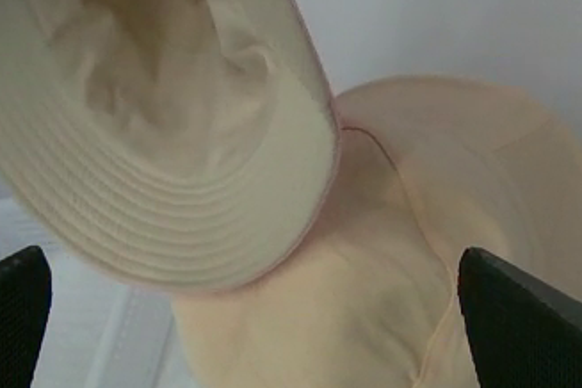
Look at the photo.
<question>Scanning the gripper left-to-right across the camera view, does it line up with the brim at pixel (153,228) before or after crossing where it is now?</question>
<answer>before</answer>
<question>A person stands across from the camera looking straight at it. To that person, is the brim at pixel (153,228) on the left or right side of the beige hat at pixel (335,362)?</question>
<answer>right</answer>
